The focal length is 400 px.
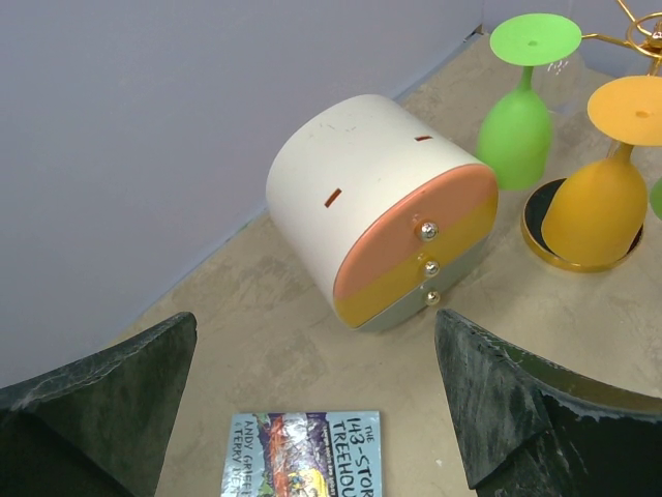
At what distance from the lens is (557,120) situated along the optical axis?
2.290 ft

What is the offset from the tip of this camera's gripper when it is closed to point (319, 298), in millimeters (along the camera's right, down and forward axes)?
(-18, 47, 472)

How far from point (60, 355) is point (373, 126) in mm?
596

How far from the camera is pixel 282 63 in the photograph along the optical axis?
2.006 feet

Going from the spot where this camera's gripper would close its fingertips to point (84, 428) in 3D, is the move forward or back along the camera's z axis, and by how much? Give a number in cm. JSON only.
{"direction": "back", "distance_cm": 6.8}

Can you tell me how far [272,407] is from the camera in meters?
0.549

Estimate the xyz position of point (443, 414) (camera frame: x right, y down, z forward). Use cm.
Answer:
(13.4, 20.3, 50.1)

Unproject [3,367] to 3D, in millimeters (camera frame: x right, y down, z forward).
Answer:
(-481, 166, 575)

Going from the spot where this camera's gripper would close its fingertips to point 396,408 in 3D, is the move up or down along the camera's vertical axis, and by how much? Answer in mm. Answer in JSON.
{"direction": "down", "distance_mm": 176}

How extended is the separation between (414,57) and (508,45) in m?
0.481

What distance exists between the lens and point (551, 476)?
7.1 cm

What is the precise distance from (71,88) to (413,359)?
528 millimetres

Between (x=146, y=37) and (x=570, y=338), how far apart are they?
641 millimetres

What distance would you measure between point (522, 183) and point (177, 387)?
0.449 meters

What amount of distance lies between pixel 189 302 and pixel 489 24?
85.0 centimetres

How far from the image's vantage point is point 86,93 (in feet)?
1.510

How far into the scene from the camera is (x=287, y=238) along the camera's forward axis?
497mm

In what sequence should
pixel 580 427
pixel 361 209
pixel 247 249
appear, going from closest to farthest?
pixel 580 427, pixel 361 209, pixel 247 249

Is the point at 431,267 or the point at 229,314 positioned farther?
the point at 229,314

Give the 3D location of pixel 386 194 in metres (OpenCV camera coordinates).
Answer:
(0.047, -0.054, 0.376)

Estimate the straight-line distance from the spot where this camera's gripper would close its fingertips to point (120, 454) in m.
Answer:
0.073

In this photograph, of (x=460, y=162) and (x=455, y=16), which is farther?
(x=455, y=16)

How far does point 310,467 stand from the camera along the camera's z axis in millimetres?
483

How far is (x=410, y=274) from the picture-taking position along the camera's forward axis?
45.4cm

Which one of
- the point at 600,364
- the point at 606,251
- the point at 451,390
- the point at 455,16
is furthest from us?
the point at 455,16

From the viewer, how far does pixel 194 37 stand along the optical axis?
50.6cm
